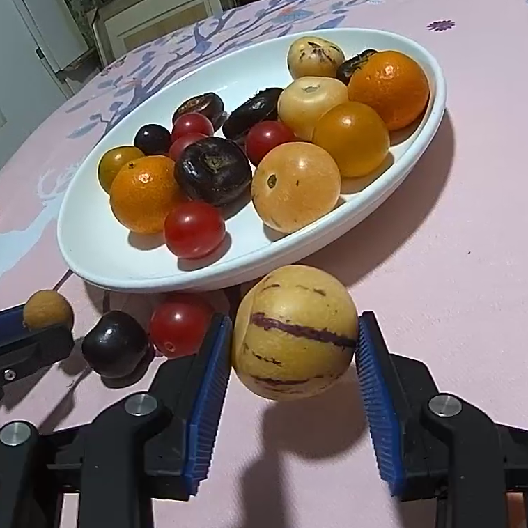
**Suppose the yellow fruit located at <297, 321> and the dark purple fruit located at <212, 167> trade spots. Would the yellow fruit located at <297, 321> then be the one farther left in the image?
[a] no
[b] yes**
[b] yes

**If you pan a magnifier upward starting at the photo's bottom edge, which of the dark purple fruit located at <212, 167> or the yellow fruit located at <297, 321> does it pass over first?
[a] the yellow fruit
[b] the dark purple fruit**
[a] the yellow fruit

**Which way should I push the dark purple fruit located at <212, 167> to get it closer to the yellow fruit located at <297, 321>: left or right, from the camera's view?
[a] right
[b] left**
[a] right

